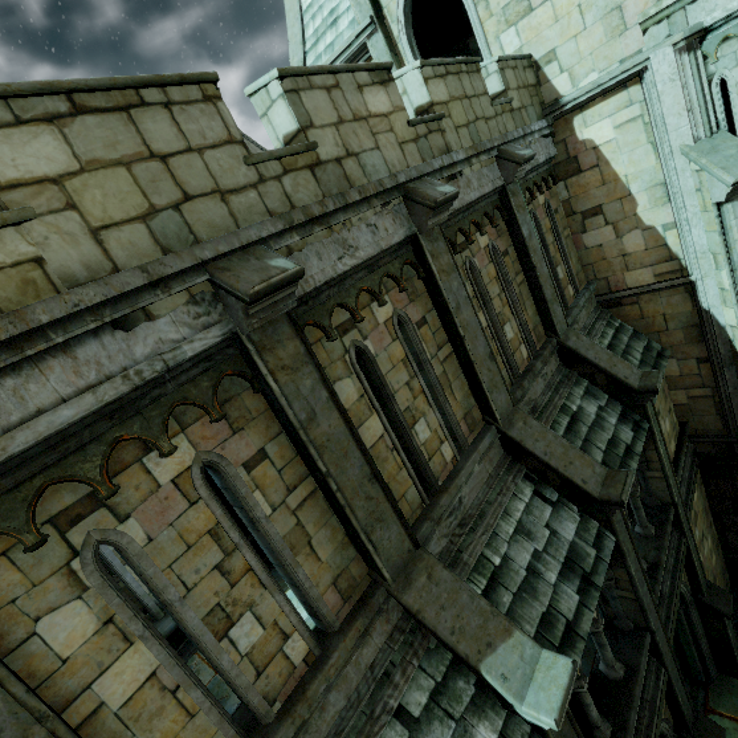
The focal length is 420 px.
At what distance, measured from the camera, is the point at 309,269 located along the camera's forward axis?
15.5 feet

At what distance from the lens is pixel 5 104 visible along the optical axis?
3.13 meters

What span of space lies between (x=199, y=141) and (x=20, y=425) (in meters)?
2.85

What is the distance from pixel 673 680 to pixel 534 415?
223 inches

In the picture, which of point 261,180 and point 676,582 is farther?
point 676,582

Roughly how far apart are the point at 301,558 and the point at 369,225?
4.02m

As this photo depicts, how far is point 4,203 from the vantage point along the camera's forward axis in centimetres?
309

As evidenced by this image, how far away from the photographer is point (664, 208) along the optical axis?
9.50 meters

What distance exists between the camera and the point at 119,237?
3.51 meters

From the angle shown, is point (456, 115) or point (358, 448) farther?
point (456, 115)

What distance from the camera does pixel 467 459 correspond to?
6461 millimetres

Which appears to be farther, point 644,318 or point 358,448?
point 644,318

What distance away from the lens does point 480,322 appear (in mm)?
6888

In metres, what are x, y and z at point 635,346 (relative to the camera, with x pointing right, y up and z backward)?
(6.83, 0.58, -10.51)

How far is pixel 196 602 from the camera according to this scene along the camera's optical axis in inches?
151

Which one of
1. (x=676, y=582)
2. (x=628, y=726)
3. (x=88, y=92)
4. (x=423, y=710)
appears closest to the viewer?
(x=88, y=92)

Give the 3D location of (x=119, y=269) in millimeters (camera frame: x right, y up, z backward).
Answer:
(-1983, 796, -3494)

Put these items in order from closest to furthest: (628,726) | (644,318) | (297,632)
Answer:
1. (297,632)
2. (628,726)
3. (644,318)

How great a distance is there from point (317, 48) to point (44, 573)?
14.8 meters

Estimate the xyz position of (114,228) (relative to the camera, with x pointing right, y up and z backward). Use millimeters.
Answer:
(-2028, 1127, -3500)

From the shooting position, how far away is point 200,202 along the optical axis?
4002mm

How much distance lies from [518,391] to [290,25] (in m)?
14.1

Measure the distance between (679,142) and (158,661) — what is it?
1195 centimetres
